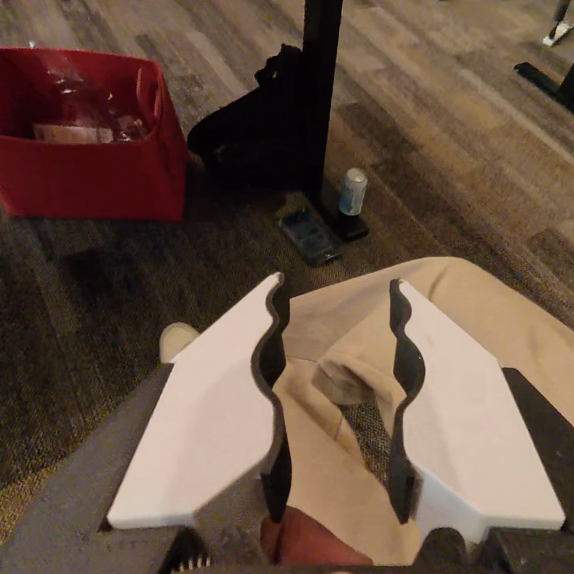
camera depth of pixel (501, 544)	53 mm
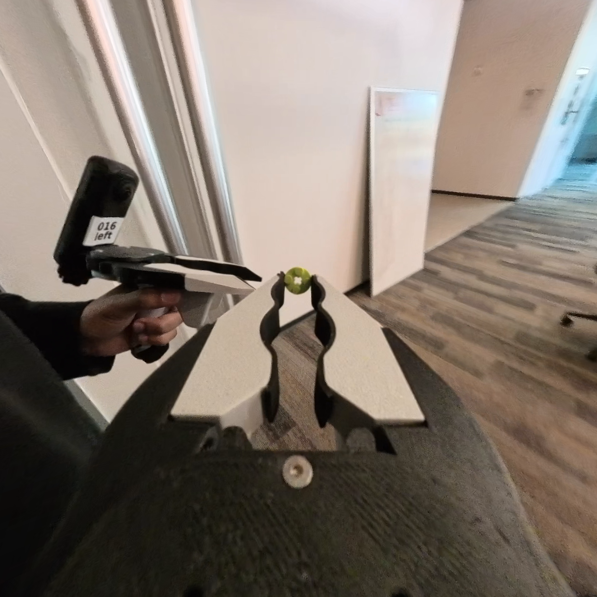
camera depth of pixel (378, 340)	87 mm
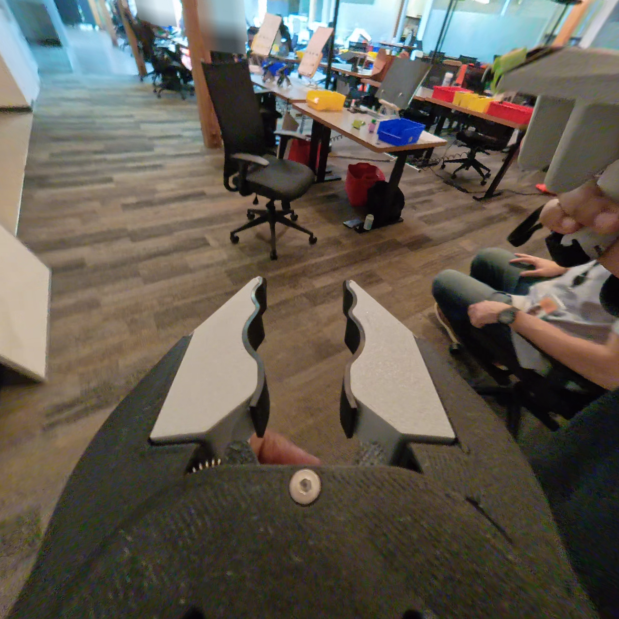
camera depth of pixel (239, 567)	41 mm
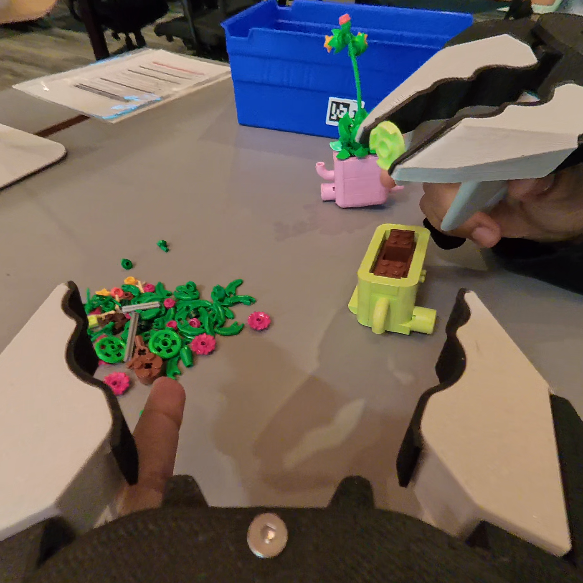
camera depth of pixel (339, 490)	58 mm
